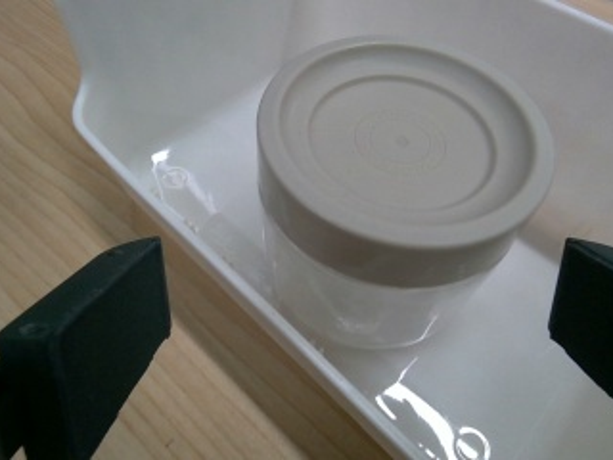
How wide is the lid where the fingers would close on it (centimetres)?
7.2
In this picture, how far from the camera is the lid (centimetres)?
11.7
